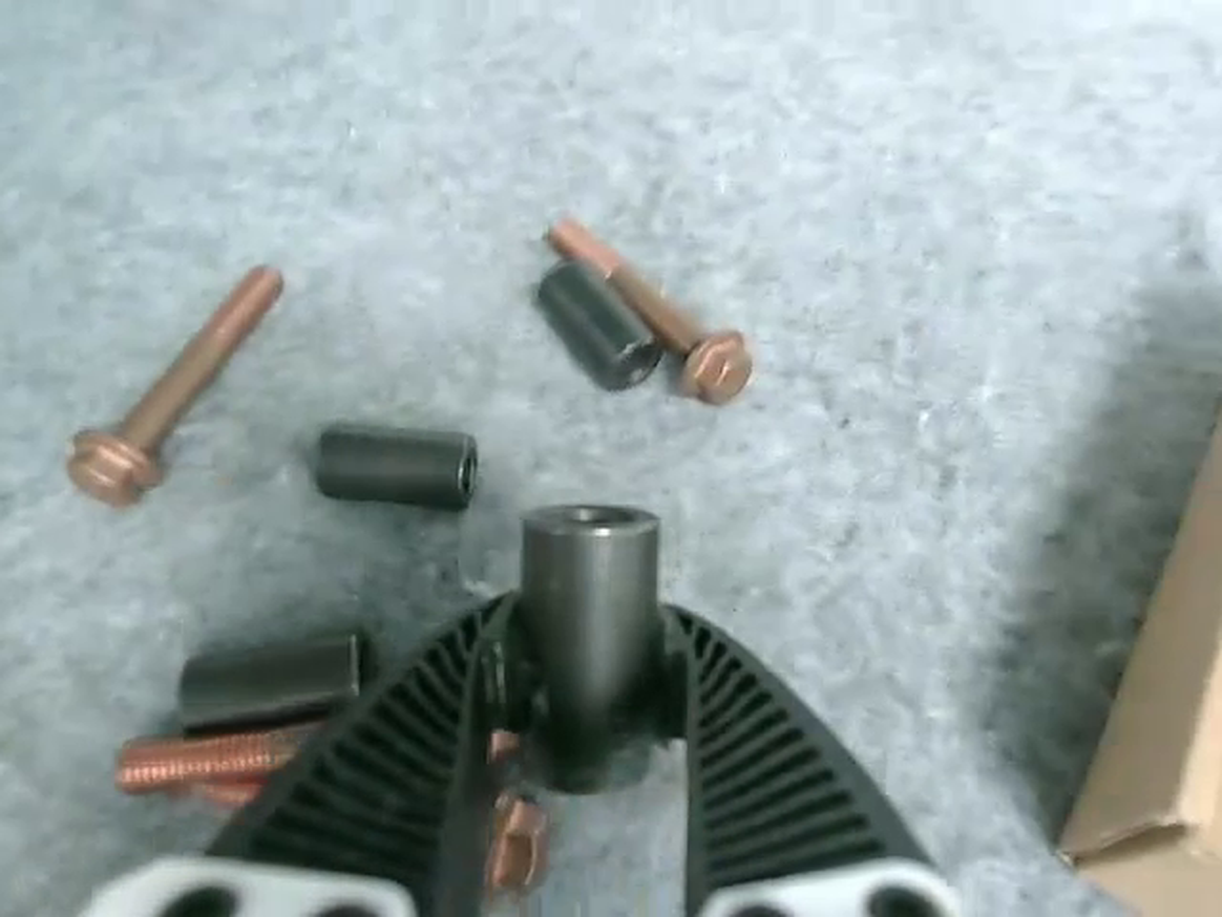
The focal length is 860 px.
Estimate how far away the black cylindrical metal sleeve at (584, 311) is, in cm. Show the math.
Real size ≈ 3.8 cm
Opposite edges: (549, 271), (643, 379)
Size in pixels = √((643 − 549)² + (379 − 271)²) = 143 px
Depth = focal length × real size / size in pixels = 860 × 3.8 / 143 = 22.9 cm
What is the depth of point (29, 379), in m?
0.213
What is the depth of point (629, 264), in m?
0.241
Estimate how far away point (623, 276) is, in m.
0.228
